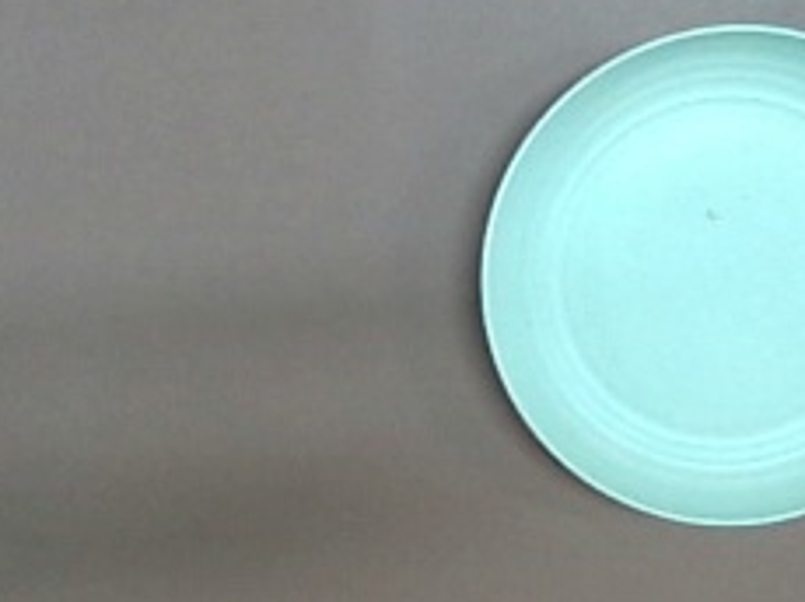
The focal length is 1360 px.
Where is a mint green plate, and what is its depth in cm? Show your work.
Pixel: (733, 260)
Opposite edges: (736, 26), (736, 523)
Size in the image = 523 - 26 = 497 px
Physical size ≈ 22.2 cm
Distance = focal length * physical size / size in the image = 1360 * 22.2 / 497 = 60.7 cm
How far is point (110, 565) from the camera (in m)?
0.65
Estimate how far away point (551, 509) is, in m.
0.64
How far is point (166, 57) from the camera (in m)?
0.61
